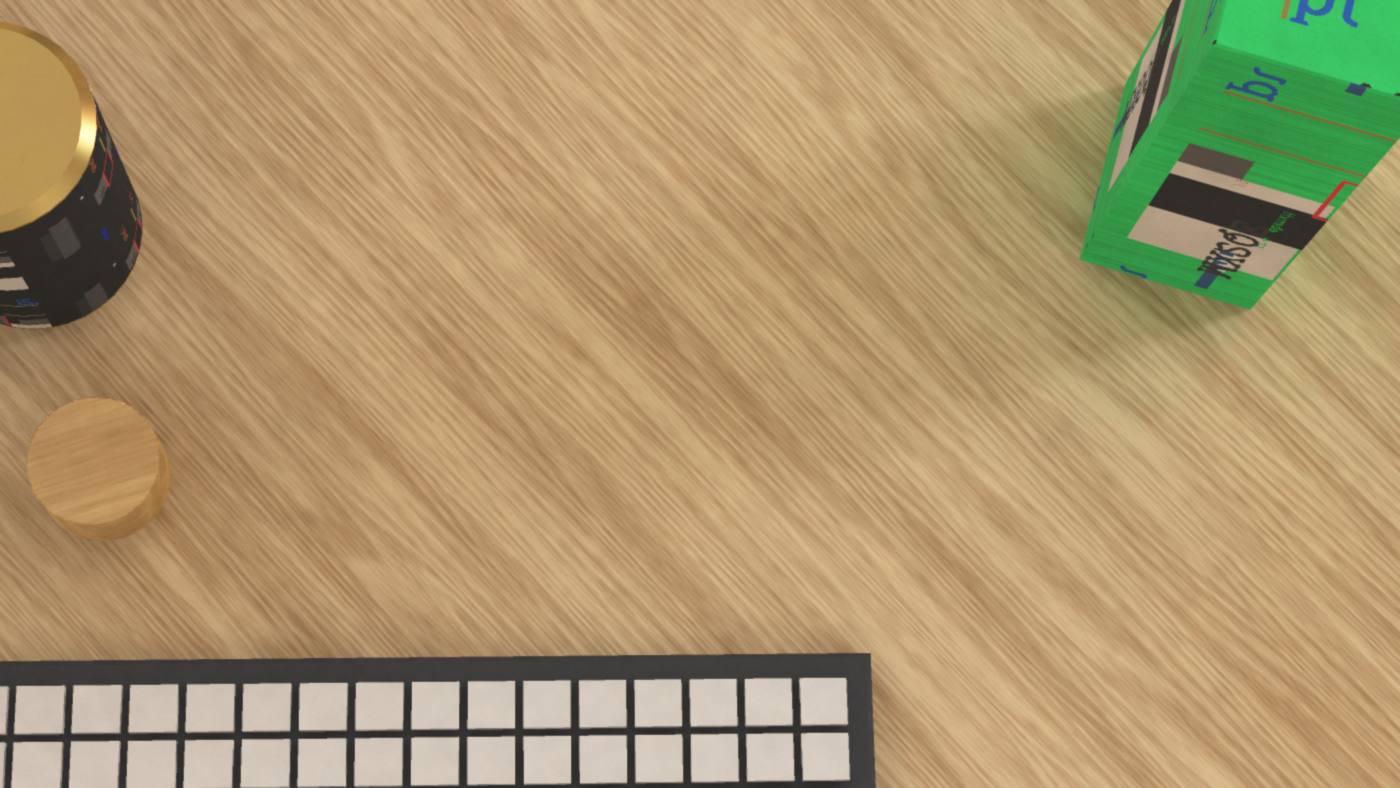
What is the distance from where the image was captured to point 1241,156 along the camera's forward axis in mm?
835

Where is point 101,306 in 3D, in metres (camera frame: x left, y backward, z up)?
(0.214, -0.927, 0.031)

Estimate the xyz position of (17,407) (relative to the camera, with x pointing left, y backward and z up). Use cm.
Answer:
(24.2, -92.0, -0.5)

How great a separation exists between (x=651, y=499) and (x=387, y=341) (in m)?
0.111

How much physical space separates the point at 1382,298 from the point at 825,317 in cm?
20.8

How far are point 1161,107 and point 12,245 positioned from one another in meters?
0.376

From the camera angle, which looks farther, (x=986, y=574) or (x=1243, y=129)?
(x=986, y=574)

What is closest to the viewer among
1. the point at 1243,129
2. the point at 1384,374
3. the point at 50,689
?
the point at 1243,129

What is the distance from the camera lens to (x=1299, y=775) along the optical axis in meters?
0.911

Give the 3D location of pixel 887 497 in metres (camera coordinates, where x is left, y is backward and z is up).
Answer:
(-0.067, -0.930, -0.037)

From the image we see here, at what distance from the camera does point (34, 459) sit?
887 millimetres

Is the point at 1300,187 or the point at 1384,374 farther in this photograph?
the point at 1384,374

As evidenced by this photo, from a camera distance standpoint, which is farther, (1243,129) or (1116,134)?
(1116,134)

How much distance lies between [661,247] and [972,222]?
0.380ft

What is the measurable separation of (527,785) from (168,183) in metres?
0.258

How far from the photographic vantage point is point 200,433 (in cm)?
92.1

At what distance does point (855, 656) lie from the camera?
2.951 ft

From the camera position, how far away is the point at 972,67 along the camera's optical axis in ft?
3.206

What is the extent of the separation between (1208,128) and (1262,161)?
0.081 ft

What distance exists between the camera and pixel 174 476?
36.07 inches

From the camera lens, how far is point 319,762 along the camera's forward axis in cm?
87.5

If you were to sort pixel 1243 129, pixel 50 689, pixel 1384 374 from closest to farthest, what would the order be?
pixel 1243 129, pixel 50 689, pixel 1384 374

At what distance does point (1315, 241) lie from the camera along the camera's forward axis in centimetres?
96.6
